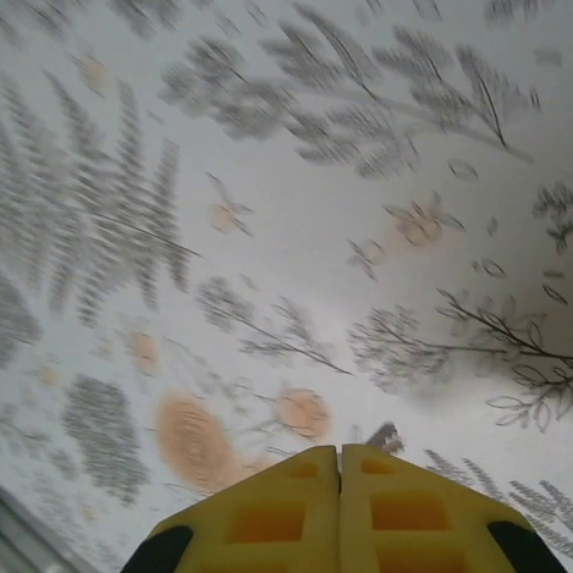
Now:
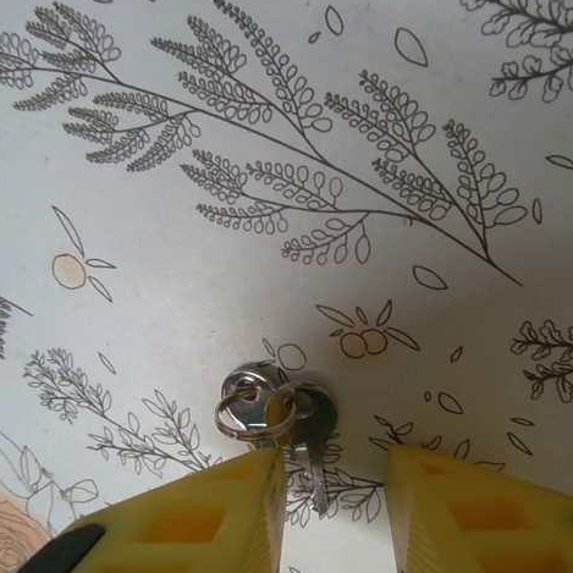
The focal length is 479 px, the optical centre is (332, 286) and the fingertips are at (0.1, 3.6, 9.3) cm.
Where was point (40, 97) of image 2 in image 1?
[199, 103]
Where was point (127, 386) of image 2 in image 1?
[263, 297]
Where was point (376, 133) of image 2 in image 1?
[411, 70]
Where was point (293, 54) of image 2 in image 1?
[349, 29]
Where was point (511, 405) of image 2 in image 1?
[541, 261]
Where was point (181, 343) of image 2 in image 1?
[296, 257]
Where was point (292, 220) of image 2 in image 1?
[362, 148]
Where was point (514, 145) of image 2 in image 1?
[509, 51]
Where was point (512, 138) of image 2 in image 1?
[506, 47]
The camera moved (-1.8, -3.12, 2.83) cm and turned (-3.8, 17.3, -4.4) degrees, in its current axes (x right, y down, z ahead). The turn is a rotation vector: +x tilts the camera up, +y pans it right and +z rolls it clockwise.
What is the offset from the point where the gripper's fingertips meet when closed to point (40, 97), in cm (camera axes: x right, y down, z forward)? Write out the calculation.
Match in image 1: (199, 103)
Lens distortion: small
Without the rotation = (199, 103) rotated by (3.8, -17.3, 4.4) degrees = (35, 18)
Shift in y = 18 - 97 = -79 px
Pixels from centre = 18 - 286 = -268 px
Depth = (focal length * move down - pixels from centre * move ahead) / shift = (479 * (-3.12) - (-268) * 2.83) / (-79) = (-1494.48 - (-758.44)) / (-79) = -736.04 / (-79) = 9.3 cm
Right of the camera = (x - centre x) * depth / focal length = (40 - 332) * 9.3 / 479 = -5.7 cm
Down from the camera = (y - centre y) * depth / focal length = (97 - 286) * 9.3 / 479 = -3.7 cm
From the fingertips = (right, down, depth) - fingertips = (-5.7, -3.7, 9.3) - (0.1, 3.6, 9.3) = (-5.8, -7.3, 0.0) cm
Between the fingers? no
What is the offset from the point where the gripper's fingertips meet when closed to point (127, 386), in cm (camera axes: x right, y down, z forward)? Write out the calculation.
Match in image 1: (263, 297)
Lens distortion: small
Without the rotation = (263, 297) rotated by (3.8, -17.3, 4.4) degrees = (104, 253)
Shift in y = 253 - 386 = -133 px
Pixels from centre = 253 - 286 = -33 px
Depth = (focal length * move down - pixels from centre * move ahead) / shift = (479 * (-3.12) - (-33) * 2.83) / (-133) = (-1494.48 - (-93.39)) / (-133) = -1401.09 / (-133) = 10.5 cm
Right of the camera = (x - centre x) * depth / focal length = (127 - 332) * 10.5 / 479 = -4.5 cm
Down from the camera = (y - centre y) * depth / focal length = (386 - 286) * 10.5 / 479 = 2.2 cm
From the fingertips = (right, down, depth) - fingertips = (-4.5, 2.2, 10.5) - (0.1, 3.6, 9.3) = (-4.6, -1.4, 1.2) cm
Between the fingers? no
